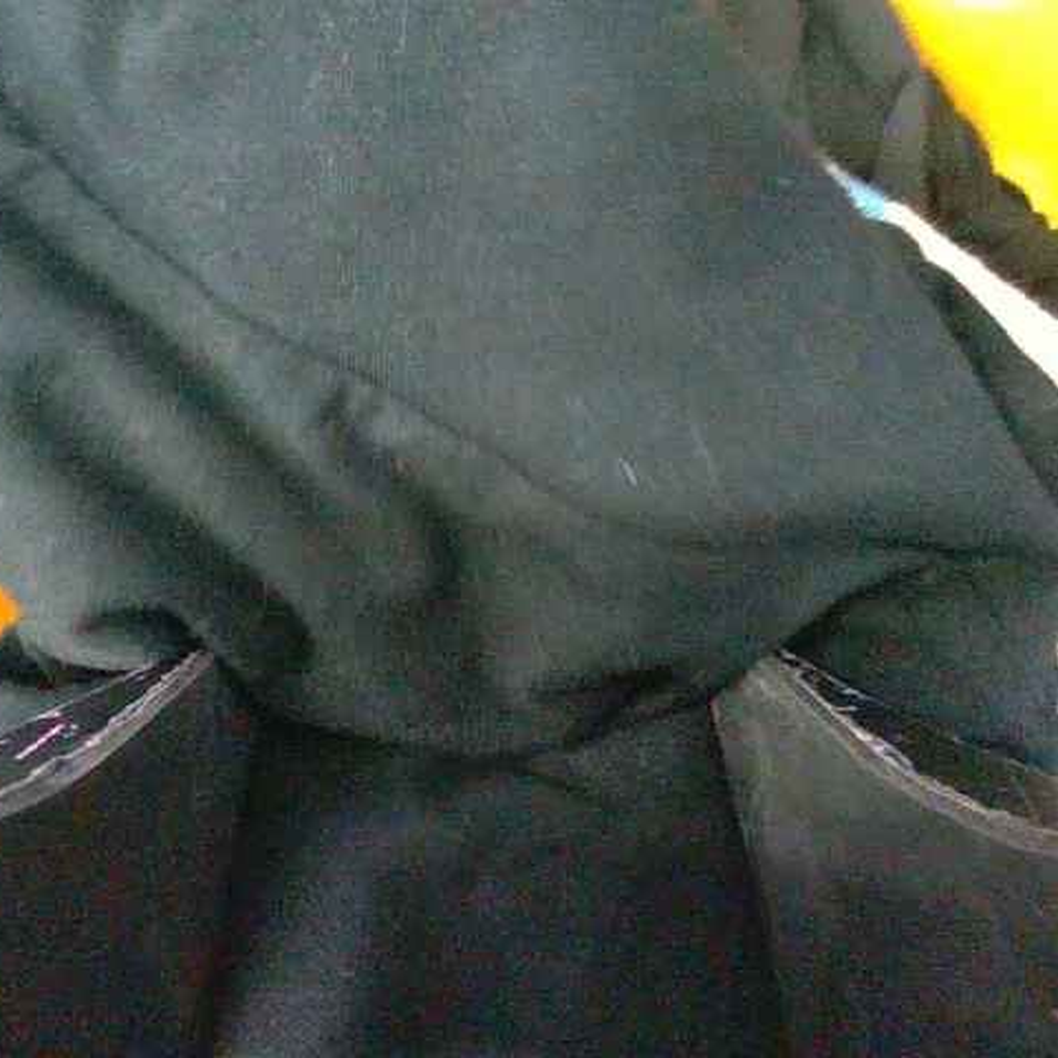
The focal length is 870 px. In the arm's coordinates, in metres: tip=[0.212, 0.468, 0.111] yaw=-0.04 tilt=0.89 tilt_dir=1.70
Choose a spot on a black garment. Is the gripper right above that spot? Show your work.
Black garment: pixel (452, 331)
Where the gripper would land: (494, 650)
Gap right in the image ≈ 0.007 m (measured parallel to the ground, though from here the point appears left of the landing spot)
Gap up in the image ≈ 0.043 m
Image right, in the arm's axes = (cos(yaw), sin(yaw)) = (cos(-0.04), sin(-0.04)) = (0.999, -0.040)
Image up, in the arm's axes = (-sin(yaw), cos(yaw)) = (0.040, 0.999)
Move = gap right × image right + gap up × image up = 0.007 × (0.999, -0.040) + 0.043 × (0.040, 0.999) = (0.009, 0.043) m
Goal = tip + move = (0.212, 0.468) + (0.009, 0.043) = (0.221, 0.511) m
Length of the move = √(0.009² + 0.043²) = 0.044 m
Lined up (within 0.02 m)? 0.044 ≥ 0.02, so no
